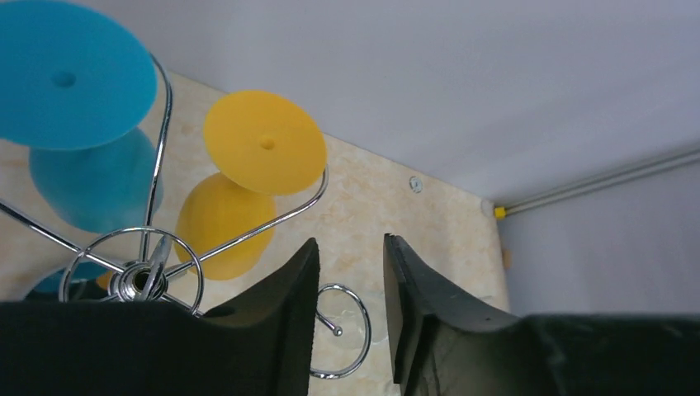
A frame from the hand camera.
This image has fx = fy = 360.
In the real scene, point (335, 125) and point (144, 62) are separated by 21 in, point to point.
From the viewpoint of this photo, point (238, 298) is 3 in away.
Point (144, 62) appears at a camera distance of 7 in.
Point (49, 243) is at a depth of 16 in.
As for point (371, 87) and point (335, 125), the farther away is point (335, 125).
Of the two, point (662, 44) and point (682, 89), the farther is point (682, 89).
